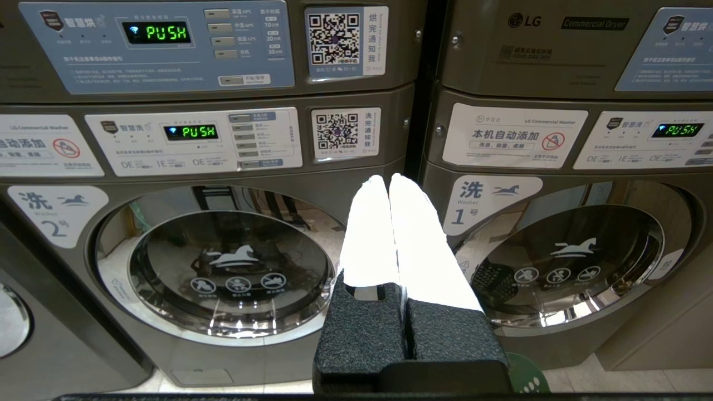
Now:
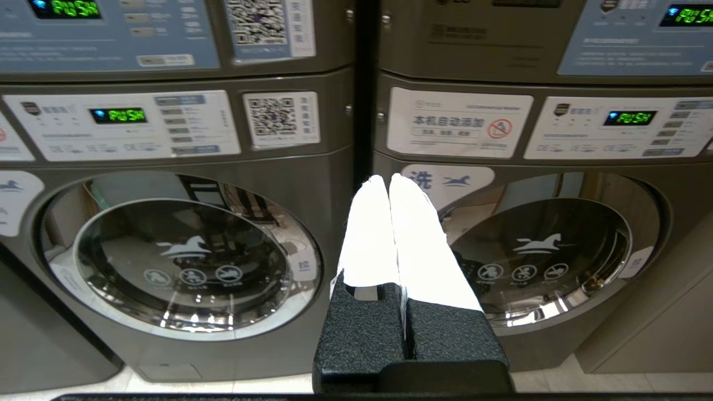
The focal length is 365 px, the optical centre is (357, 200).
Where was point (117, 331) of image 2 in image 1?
[159, 339]
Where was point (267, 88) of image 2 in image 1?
[335, 105]
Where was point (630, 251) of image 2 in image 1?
[662, 254]
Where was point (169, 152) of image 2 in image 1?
[235, 166]
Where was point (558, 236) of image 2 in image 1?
[593, 240]
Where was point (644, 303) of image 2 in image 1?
[668, 302]
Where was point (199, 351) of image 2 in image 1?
[235, 356]
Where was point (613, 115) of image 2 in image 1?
[661, 127]
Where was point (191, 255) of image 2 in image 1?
[239, 263]
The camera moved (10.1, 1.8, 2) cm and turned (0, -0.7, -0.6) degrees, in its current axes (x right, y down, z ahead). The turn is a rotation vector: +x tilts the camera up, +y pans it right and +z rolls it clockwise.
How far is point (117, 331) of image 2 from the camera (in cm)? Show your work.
Same point in image 1: (159, 339)
Lens distortion: small
Without the rotation = (159, 339) rotated by (0, 0.7, 0.6) degrees = (163, 336)
Parallax in x = 163 - 117 = 46 px
Pixels from centre = 163 - 357 = -194 px
Depth = (focal length * move right - pixels from centre * move ahead) / parallax = (365 * 10.1 - (-194) * 2) / 46 = (3686.5 - (-388)) / 46 = 4074.5 / 46 = 88.6 cm
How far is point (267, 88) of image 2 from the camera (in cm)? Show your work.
Same point in image 1: (335, 105)
Lens distortion: small
Without the rotation = (335, 105) rotated by (0, 0.7, 0.6) degrees = (340, 105)
Parallax in x = 340 - 267 = 73 px
Pixels from centre = 340 - 357 = -17 px
Depth = (focal length * move right - pixels from centre * move ahead) / parallax = (365 * 10.1 - (-17) * 2) / 73 = (3686.5 - (-34)) / 73 = 3720.5 / 73 = 51.0 cm
